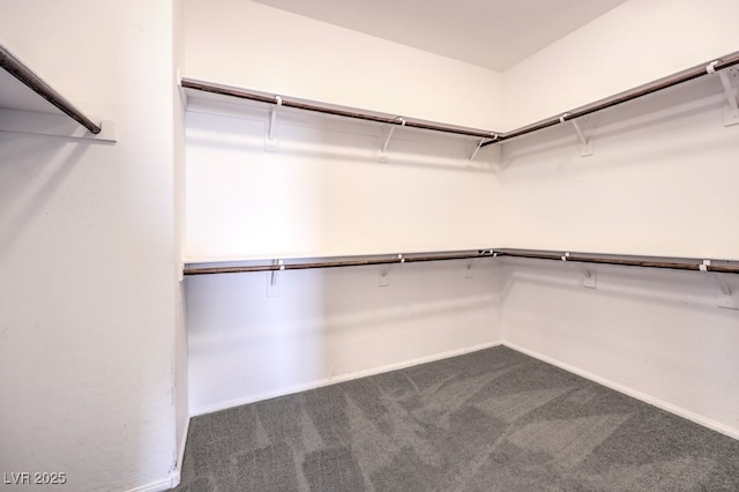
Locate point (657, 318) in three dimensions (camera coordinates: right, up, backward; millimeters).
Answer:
(1827, -458, -1995)

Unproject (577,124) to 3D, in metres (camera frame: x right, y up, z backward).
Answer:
(1.53, 0.90, -2.32)

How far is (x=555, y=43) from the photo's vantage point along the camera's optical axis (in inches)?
97.0

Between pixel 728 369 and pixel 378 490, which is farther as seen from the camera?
pixel 728 369

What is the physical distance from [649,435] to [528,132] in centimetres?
203

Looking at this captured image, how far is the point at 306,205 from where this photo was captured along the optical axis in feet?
7.14

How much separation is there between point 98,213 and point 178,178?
38 centimetres

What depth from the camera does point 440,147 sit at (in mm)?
2660

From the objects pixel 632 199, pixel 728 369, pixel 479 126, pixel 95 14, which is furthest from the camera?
pixel 479 126

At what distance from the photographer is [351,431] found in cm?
174

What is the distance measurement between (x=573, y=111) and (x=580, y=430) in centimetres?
196

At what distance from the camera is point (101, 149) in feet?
4.08

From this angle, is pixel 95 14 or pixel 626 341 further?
pixel 626 341

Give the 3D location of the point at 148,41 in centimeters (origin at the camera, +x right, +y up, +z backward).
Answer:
(-91, 84, -129)

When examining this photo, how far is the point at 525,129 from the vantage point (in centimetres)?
237

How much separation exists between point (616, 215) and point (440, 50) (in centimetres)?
182

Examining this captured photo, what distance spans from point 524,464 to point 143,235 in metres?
2.02

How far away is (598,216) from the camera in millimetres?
2258

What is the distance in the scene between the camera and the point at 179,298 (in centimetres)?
152

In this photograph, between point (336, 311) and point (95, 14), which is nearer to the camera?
point (95, 14)

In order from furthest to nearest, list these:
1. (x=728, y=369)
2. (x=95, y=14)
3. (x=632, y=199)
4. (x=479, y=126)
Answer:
1. (x=479, y=126)
2. (x=632, y=199)
3. (x=728, y=369)
4. (x=95, y=14)

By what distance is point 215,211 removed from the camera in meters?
1.93

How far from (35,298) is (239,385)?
3.87ft
